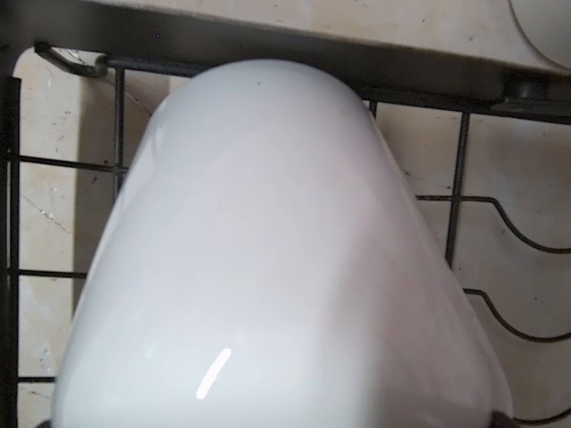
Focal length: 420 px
<question>At what distance from the camera does the spot at x=370, y=244 appear? I need it in millimetres.</question>
<answer>80</answer>
<question>At what distance from the camera does the spot at x=208, y=228 appear? I need it in millimetres.</question>
<answer>77</answer>
<question>At what distance from the camera does the spot at x=570, y=187 appear? I need it in millimetres.</question>
<answer>194</answer>
